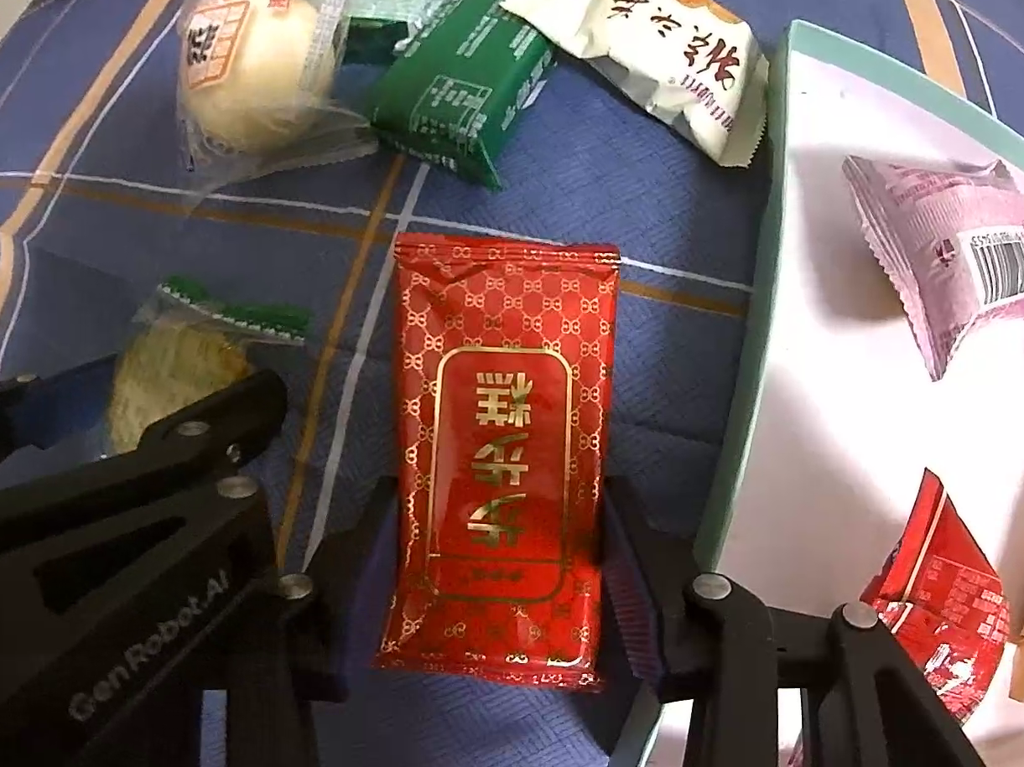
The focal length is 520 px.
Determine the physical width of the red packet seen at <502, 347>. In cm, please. about 4.5 cm
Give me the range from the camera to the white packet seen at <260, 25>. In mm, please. about 115 mm
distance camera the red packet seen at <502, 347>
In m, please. about 0.117 m
